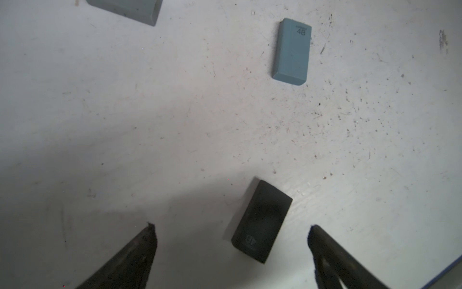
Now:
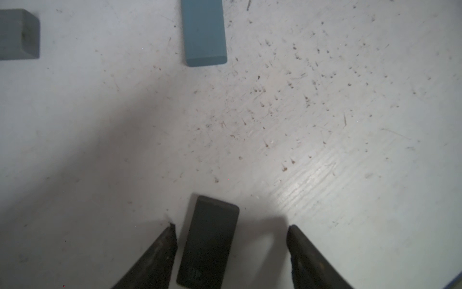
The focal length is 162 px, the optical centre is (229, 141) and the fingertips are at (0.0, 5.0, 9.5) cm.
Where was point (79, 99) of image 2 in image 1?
[180, 71]
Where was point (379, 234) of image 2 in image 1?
[378, 245]
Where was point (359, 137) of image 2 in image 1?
[376, 170]
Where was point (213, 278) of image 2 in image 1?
[263, 248]
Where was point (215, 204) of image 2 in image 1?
[275, 190]
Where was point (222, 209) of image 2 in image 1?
[279, 196]
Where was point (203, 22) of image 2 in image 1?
[295, 51]
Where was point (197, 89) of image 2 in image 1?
[274, 97]
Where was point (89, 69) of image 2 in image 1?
[195, 51]
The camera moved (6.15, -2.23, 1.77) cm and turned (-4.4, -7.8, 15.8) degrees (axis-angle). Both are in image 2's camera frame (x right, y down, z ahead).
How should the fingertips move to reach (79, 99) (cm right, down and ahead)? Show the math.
Same point in image 1: (180, 71)
Lens distortion: small
Corrected for the turn = (180, 71) rotated by (4.4, 7.8, -15.8) degrees = (183, 72)
Shift in x = 183 - 79 = 104 px
Pixels from centre = 183 - 229 = -46 px
Depth = (focal length × move right - pixels from centre × move ahead) / shift = (162 × 6.15 - (-46) × 1.77) / 104 = (996.3 - (-81.42)) / 104 = 1077.72 / 104 = 10.4 cm
Right of the camera ≈ -9.7 cm
Down from the camera ≈ -2.5 cm
From the fingertips = (right, down, depth) - fingertips = (-9.7, -2.5, 10.4) - (0.0, 5.0, 9.5) = (-9.7, -7.5, 0.9) cm
Between the fingers? no
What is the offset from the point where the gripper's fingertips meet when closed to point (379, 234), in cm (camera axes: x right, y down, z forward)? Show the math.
Same point in image 1: (378, 245)
Lens distortion: small
Corrected for the turn = (378, 245) rotated by (4.4, 7.8, -15.8) degrees = (443, 191)
Shift in x = 443 - 379 = 64 px
Pixels from centre = 443 - 229 = 214 px
Depth = (focal length × move right - pixels from centre × move ahead) / shift = (162 × 6.15 - 214 × 1.77) / 64 = (996.3 - 378.78) / 64 = 617.52 / 64 = 9.6 cm
Right of the camera ≈ 8.9 cm
Down from the camera ≈ 5.2 cm
From the fingertips = (right, down, depth) - fingertips = (8.9, 5.2, 9.6) - (0.0, 5.0, 9.5) = (8.9, 0.2, 0.1) cm
Between the fingers? no
